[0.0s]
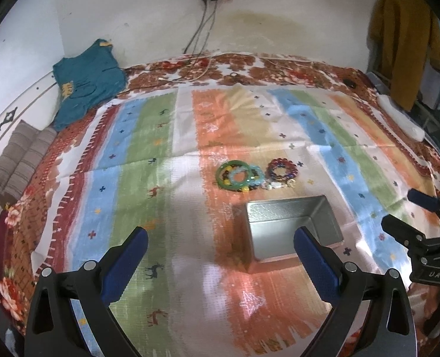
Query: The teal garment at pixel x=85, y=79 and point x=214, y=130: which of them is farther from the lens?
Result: the teal garment at pixel x=85, y=79
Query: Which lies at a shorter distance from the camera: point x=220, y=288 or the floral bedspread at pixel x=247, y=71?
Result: point x=220, y=288
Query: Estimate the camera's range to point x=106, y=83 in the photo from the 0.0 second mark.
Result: 642 millimetres
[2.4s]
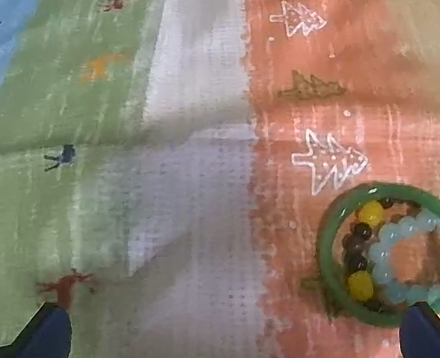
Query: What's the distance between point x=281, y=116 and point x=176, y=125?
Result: 59 millimetres
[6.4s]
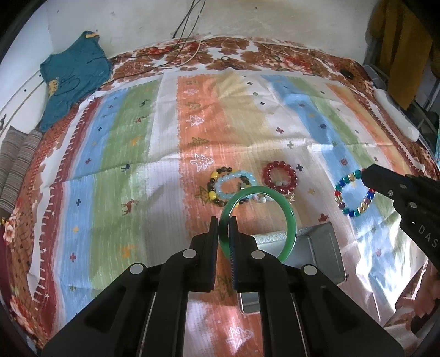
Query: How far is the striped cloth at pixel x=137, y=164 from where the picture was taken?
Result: 282 millimetres
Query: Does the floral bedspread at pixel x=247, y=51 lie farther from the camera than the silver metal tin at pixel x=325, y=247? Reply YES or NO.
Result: YES
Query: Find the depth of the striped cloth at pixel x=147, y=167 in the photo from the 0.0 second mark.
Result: 369 millimetres
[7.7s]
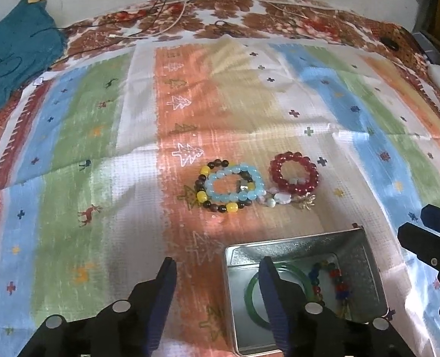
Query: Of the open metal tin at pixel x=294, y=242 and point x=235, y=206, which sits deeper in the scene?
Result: point x=235, y=206
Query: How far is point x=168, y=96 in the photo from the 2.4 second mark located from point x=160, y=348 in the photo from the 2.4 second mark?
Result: 147 millimetres
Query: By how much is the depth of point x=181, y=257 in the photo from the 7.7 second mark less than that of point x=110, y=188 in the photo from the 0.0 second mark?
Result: 112 millimetres
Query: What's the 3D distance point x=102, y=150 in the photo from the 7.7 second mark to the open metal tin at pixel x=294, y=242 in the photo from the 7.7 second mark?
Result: 290 millimetres
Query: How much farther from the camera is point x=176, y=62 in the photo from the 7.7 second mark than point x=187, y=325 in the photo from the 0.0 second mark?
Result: 299 millimetres
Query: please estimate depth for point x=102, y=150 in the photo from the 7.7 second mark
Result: 318 millimetres
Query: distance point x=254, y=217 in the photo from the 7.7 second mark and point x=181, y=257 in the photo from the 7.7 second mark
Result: 97 millimetres
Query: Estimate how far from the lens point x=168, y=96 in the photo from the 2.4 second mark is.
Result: 246 millimetres
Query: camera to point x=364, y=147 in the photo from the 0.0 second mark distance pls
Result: 448 millimetres
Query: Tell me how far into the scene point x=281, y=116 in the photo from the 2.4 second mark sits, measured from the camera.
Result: 219 millimetres
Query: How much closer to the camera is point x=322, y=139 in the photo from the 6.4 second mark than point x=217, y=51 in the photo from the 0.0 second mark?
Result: 479 millimetres
